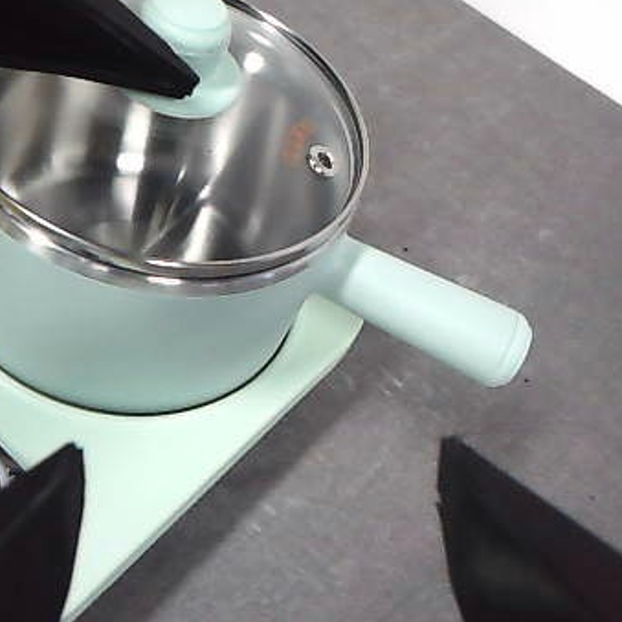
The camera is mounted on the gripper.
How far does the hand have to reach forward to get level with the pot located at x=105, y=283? 13.4 centimeters forward.
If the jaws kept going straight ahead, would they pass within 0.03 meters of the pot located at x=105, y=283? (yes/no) No
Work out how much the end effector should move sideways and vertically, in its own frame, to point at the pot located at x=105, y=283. 4.9 centimeters left, 2.5 centimeters down.
